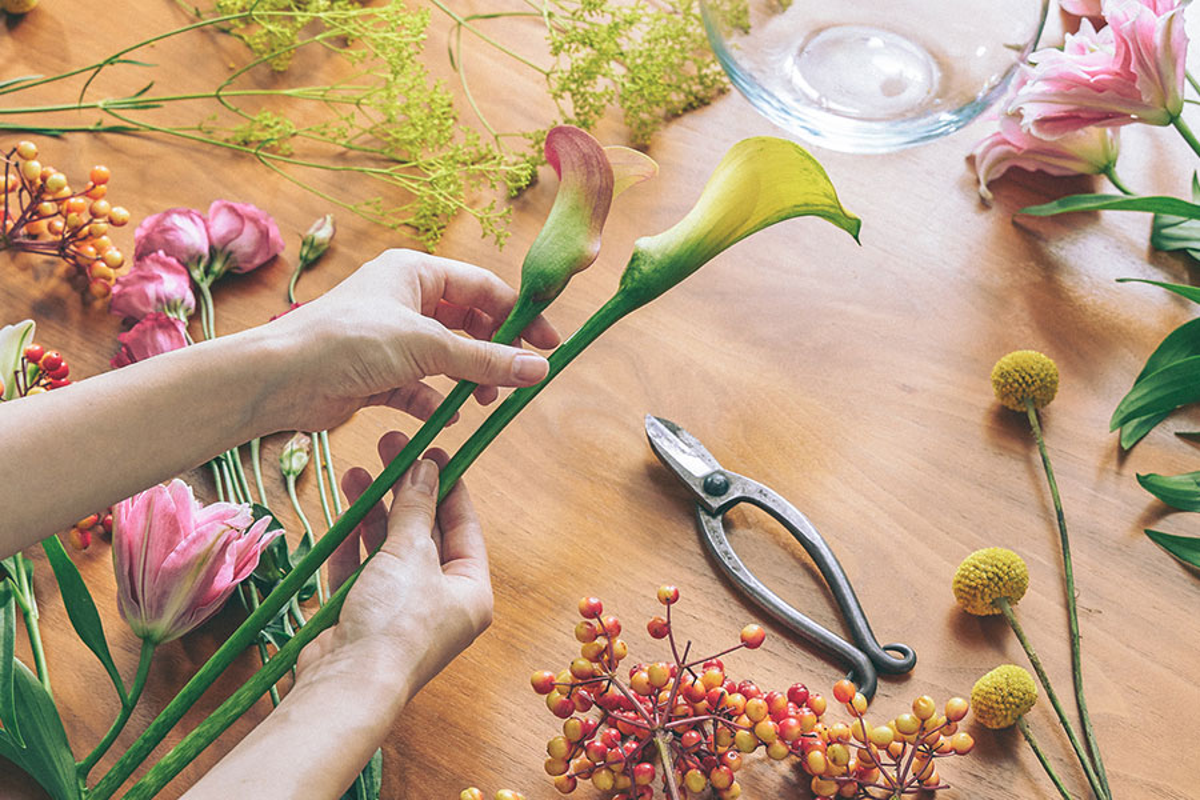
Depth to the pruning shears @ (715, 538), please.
Somewhere near 79.6 cm.
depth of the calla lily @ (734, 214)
71.6 cm.
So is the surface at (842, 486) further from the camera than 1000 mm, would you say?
no
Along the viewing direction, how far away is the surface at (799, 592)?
The surface at (799, 592) sits about 79.0 cm away.
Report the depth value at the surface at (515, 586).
The depth is 79.1 cm.
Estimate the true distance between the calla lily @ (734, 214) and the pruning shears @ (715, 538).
My estimate is 17.3 cm.
